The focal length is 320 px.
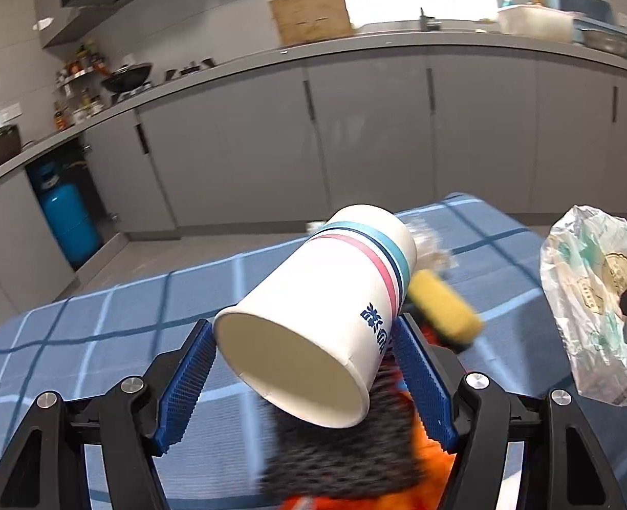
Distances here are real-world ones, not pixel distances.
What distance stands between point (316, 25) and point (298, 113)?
55.4 cm

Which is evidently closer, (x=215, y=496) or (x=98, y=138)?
(x=215, y=496)

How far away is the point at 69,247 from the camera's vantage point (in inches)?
54.51

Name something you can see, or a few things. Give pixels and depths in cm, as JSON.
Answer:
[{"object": "paper cup", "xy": [320, 309], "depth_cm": 9.7}, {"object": "blue checked bench", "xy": [100, 330], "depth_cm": 34.9}]

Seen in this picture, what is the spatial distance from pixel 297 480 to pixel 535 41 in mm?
1282

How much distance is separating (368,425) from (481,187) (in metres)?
1.18

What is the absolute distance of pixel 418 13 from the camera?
3.672ft

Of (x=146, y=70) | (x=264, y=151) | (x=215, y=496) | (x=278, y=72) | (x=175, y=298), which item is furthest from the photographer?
(x=146, y=70)

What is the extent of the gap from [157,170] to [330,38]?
1.01 meters

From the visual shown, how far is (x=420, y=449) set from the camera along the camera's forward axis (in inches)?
6.11

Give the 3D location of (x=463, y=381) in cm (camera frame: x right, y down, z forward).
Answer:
(3.9, 3.3, 7.1)

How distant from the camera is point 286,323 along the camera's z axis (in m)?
0.09

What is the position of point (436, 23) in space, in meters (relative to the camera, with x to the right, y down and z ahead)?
(0.597, -1.075, 1.112)

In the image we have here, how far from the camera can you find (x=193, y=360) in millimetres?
88

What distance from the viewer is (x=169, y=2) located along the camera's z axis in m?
1.30

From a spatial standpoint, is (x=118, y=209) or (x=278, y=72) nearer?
(x=278, y=72)

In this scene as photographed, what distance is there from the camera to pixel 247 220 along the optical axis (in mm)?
1432

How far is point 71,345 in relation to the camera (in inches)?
12.91
